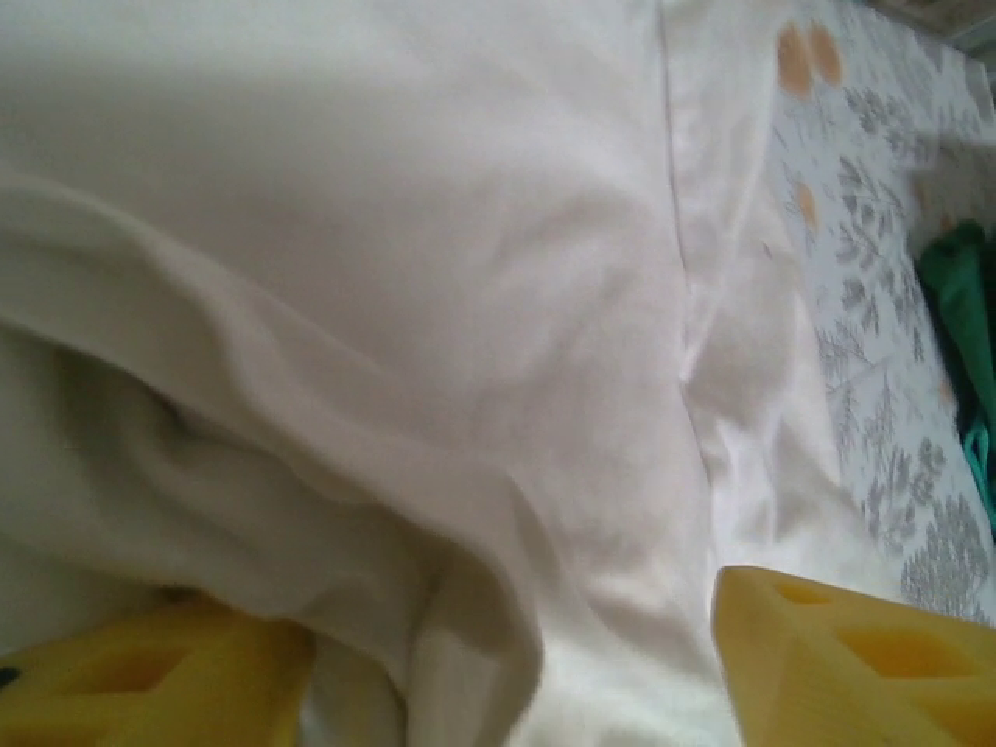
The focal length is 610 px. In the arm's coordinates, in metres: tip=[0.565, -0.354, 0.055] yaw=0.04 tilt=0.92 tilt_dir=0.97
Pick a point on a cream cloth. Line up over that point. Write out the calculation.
Cream cloth: pixel (391, 312)
Where the gripper would land: (464, 589)
Offset right in the picture ≈ -0.010 m
Offset up in the picture ≈ 0.051 m
Picture right, in the arm's axes = (cos(yaw), sin(yaw)) = (cos(0.04), sin(0.04)) = (0.999, 0.040)
Picture up, in the arm's axes = (-sin(yaw), cos(yaw)) = (-0.040, 0.999)
Move = offset right × picture right + offset up × picture up = -0.010 × (0.999, 0.040) + 0.051 × (-0.040, 0.999) = (-0.012, 0.051) m
Target = tip + move = (0.565, -0.354) + (-0.012, 0.051) = (0.553, -0.303) m
Distance to move = √((-0.012)² + 0.051²) = 0.052 m
Lined up before the move (within 0.02 m)? 0.052 ≥ 0.02, so no
